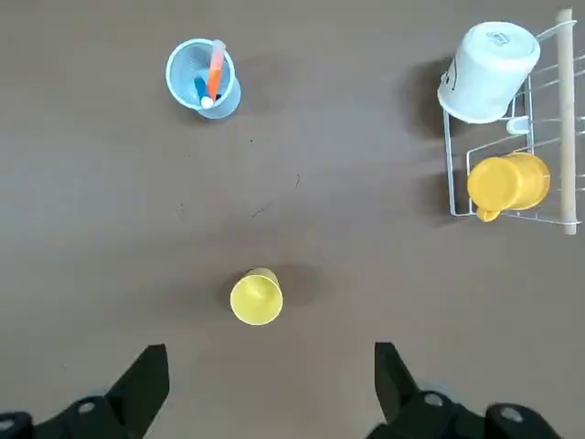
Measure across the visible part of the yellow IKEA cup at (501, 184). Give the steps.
Actual size ≈ 9.8 cm
Endpoints: (470, 195), (548, 170)
Size in the image = √((548 - 470)² + (195 - 170)²) = 82 px
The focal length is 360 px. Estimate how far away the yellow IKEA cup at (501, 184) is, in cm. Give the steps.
Depth = focal length × actual size / size in the image = 360 × 9.8 / 82 = 43.0 cm
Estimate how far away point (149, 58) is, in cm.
54.9
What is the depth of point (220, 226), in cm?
58.4
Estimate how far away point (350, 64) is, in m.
0.548
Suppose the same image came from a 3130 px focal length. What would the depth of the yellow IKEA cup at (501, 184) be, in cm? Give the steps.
Depth = focal length × actual size / size in the image = 3130 × 9.8 / 82 = 374.1 cm
